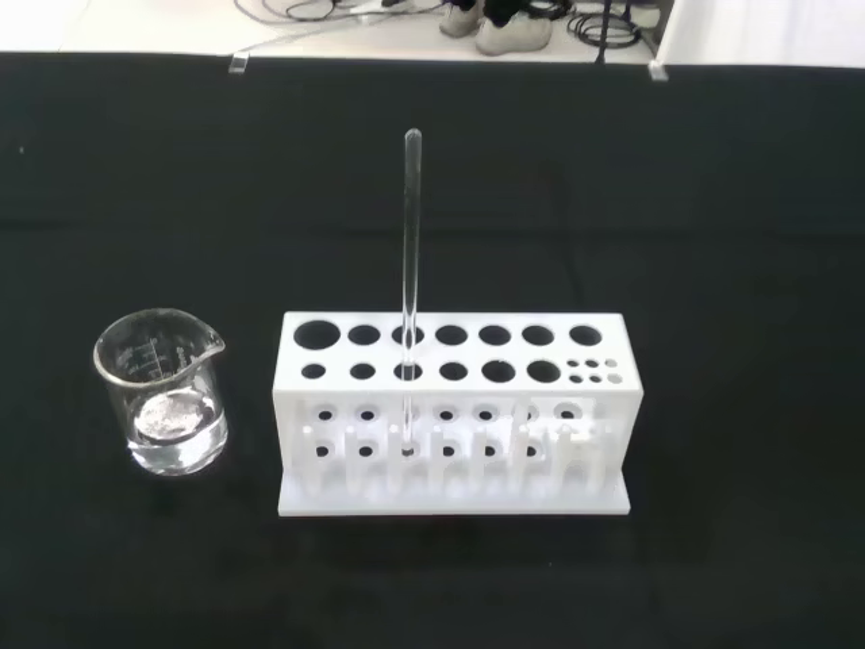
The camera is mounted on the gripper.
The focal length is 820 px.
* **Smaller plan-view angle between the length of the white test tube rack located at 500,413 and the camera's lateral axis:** 1 deg
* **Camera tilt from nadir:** 46 deg
